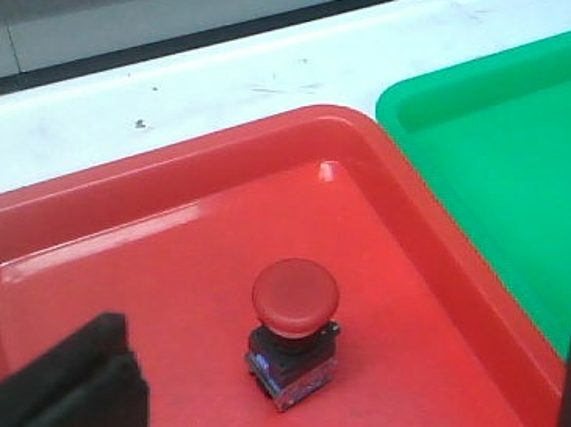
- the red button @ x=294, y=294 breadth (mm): 37
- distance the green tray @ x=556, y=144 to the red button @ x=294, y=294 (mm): 265
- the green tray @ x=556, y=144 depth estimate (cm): 53
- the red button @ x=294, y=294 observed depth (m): 0.33
